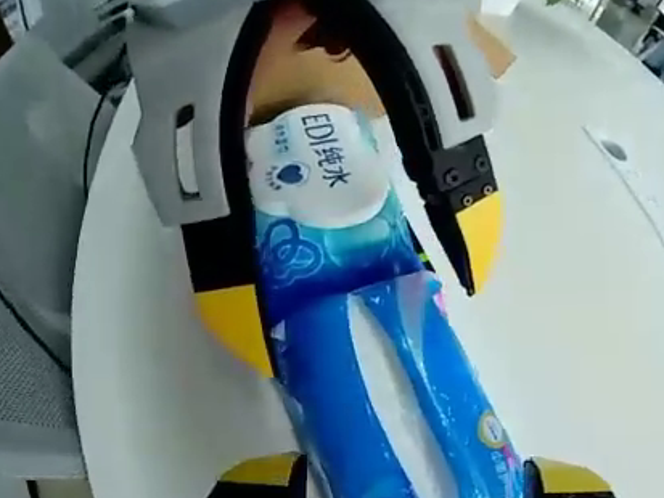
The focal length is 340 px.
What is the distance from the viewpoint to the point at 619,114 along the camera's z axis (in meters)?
0.356

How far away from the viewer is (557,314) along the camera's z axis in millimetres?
199

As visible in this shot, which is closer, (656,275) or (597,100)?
(656,275)

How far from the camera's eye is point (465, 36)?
0.274ft

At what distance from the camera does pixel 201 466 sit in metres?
0.163

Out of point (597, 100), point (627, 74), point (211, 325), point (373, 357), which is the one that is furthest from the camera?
point (627, 74)

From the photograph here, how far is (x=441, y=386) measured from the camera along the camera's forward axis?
0.417ft

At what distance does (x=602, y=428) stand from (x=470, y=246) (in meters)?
0.182

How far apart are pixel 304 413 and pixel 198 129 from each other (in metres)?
0.120

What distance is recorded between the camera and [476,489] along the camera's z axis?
0.104m

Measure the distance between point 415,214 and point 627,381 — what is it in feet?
0.696

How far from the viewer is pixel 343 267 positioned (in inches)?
6.53

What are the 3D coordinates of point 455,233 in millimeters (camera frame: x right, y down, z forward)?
(43, -6, 115)

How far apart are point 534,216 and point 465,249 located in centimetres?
17.9

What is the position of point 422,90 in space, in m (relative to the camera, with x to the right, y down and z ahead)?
(0.024, -0.048, 0.091)

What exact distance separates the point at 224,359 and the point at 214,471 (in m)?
0.070

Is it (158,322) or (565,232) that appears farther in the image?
(565,232)

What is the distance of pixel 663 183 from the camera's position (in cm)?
28.1

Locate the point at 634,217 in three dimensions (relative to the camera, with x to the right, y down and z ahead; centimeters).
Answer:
(30.4, -4.8, 24.7)

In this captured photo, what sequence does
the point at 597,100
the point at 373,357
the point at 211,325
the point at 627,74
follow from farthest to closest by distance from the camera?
1. the point at 627,74
2. the point at 597,100
3. the point at 373,357
4. the point at 211,325

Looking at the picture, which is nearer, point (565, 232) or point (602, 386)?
point (602, 386)

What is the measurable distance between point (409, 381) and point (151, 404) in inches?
6.64

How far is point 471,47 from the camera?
0.281 feet
